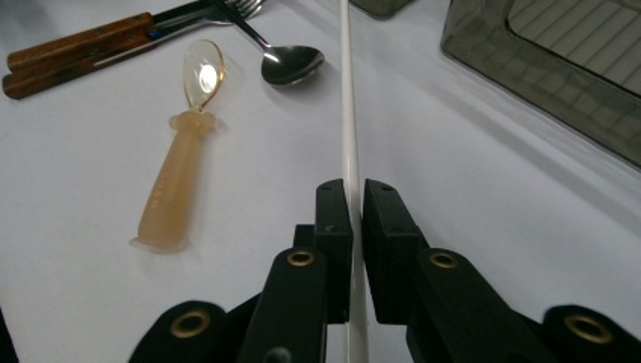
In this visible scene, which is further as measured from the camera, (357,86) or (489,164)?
(357,86)

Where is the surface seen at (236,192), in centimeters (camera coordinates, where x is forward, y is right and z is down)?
(16.9, -4.3, 0.6)

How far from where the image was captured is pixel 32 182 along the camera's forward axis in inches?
7.34

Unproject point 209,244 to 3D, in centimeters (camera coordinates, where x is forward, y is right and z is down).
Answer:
(15.7, -5.3, 3.0)

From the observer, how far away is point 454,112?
180mm

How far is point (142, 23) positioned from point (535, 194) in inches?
10.47

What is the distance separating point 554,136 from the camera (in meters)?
0.168

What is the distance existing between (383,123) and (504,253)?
0.284 ft

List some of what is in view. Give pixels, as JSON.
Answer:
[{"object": "white stick", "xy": [346, 114]}]

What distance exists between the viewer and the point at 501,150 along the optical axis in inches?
6.56

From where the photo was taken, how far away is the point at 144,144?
7.49 inches

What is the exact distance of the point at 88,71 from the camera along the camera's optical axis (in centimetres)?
22.3

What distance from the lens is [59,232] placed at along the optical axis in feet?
0.554

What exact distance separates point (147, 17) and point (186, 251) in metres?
0.178

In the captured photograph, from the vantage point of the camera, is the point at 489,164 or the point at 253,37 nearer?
the point at 489,164

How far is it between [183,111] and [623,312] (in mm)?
235

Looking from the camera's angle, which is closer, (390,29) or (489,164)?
(489,164)

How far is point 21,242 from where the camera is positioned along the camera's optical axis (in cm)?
16.8
